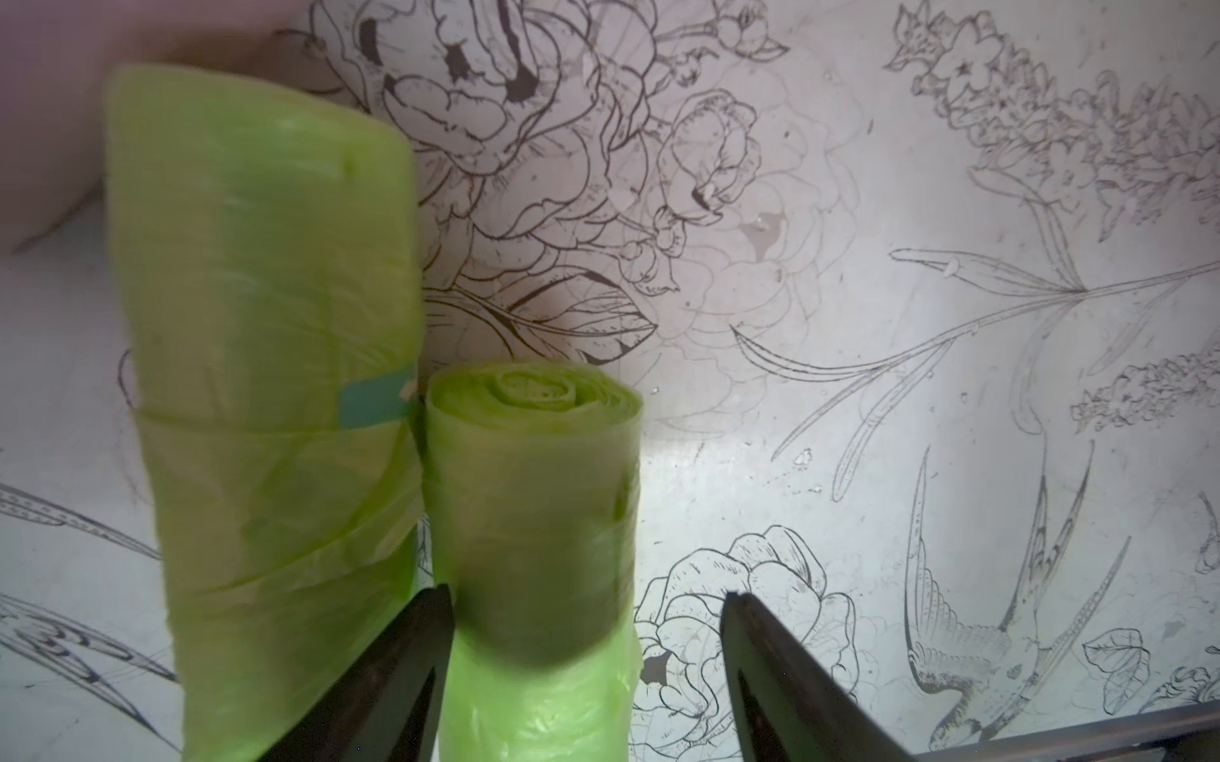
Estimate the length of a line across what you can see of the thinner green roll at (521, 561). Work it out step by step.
Physical size ≈ 4.5 cm
Endpoints: (433, 561), (635, 561)
Size in pixels = 635 − 433 = 202 px
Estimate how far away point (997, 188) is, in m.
0.136
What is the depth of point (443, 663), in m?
0.086
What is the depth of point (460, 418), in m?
0.086
